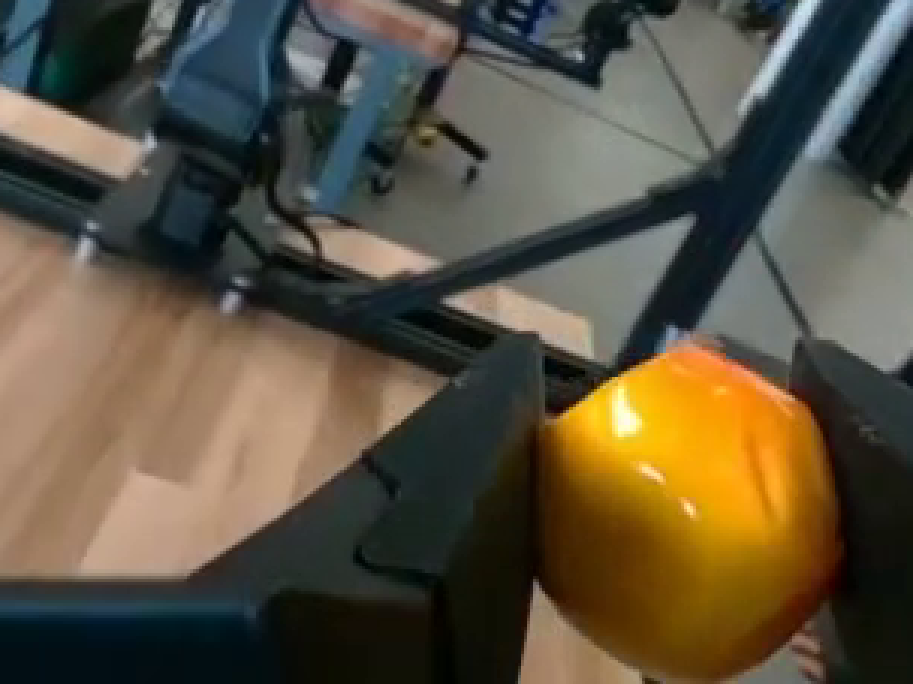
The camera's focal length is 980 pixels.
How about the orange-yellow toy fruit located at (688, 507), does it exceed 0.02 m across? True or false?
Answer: true
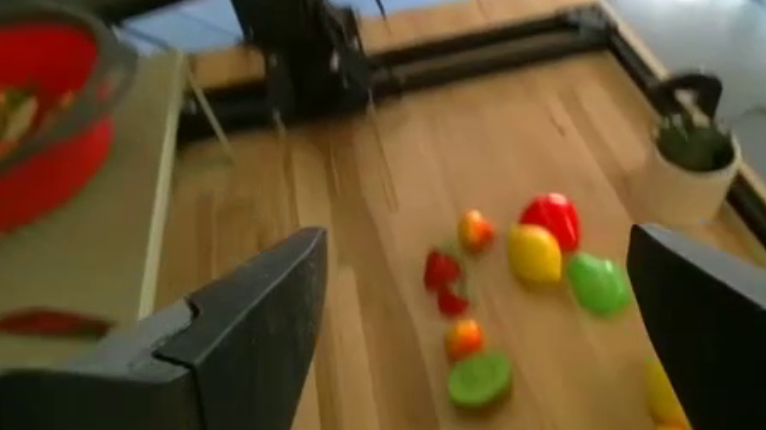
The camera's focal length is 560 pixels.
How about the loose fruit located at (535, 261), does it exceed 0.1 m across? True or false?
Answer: false
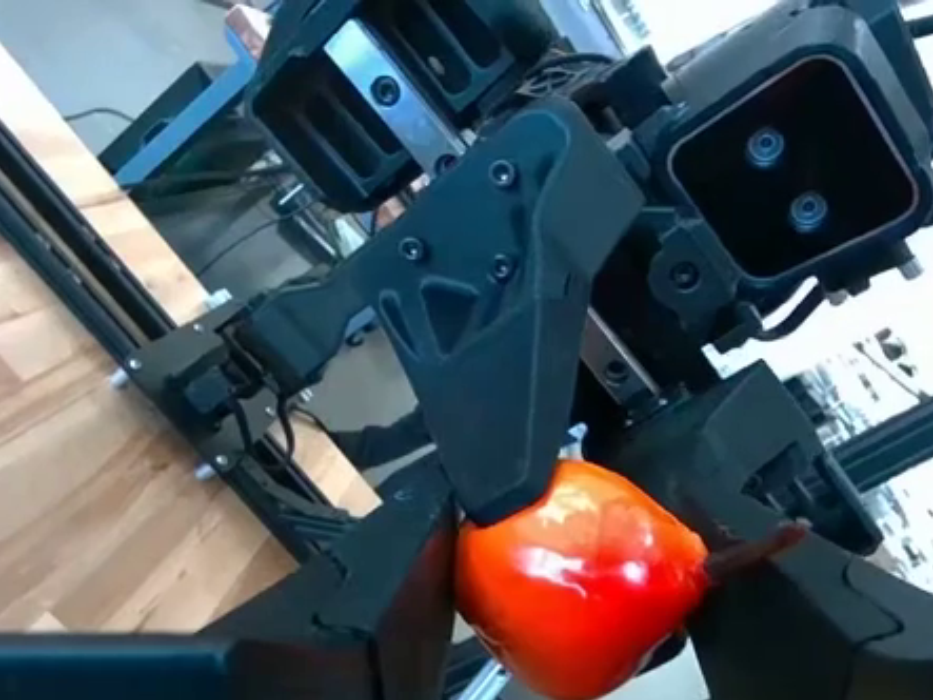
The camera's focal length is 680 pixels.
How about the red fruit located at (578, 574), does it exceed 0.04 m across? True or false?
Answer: false
